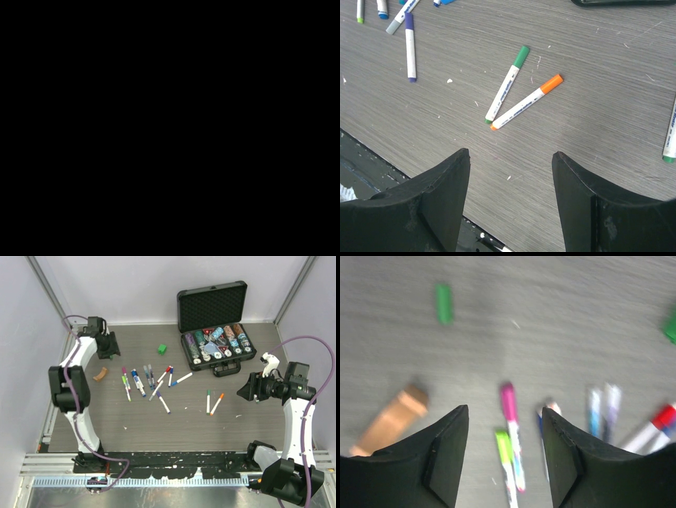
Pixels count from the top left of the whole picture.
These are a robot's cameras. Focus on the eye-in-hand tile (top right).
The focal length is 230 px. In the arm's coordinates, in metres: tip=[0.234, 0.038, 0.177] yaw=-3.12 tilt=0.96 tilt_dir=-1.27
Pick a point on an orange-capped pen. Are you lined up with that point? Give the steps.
Orange-capped pen: pixel (526, 102)
Going straight down, the gripper lands at: (559, 146)
Offset right in the image ~ -0.043 m
Offset up in the image ~ 0.059 m
Image right, in the arm's axes = (cos(yaw), sin(yaw)) = (cos(-3.12), sin(-3.12)) = (-1.000, -0.022)
Image up, in the arm's axes = (-sin(yaw), cos(yaw)) = (0.022, -1.000)
Move = offset right * image right + offset up * image up = -0.043 * (-1.000, -0.022) + 0.059 * (0.022, -1.000) = (0.044, -0.058) m
Target = tip + move = (0.234, 0.038) + (0.044, -0.058) = (0.278, -0.020) m
Distance to move = sqrt(0.044**2 + (-0.058)**2) = 0.073 m
Lined up (within 0.02 m)? 0.073 >= 0.02, so no
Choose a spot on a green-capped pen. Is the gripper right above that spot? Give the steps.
Green-capped pen: pixel (504, 92)
Going straight down, the gripper lands at: (559, 146)
Offset right in the image ~ -0.076 m
Offset up in the image ~ 0.077 m
Image right, in the arm's axes = (cos(yaw), sin(yaw)) = (cos(-3.12), sin(-3.12)) = (-1.000, -0.022)
Image up, in the arm's axes = (-sin(yaw), cos(yaw)) = (0.022, -1.000)
Move = offset right * image right + offset up * image up = -0.076 * (-1.000, -0.022) + 0.077 * (0.022, -1.000) = (0.078, -0.075) m
Target = tip + move = (0.234, 0.038) + (0.078, -0.075) = (0.312, -0.037) m
Distance to move = sqrt(0.078**2 + (-0.075)**2) = 0.108 m
Lined up (within 0.02 m)? 0.108 >= 0.02, so no
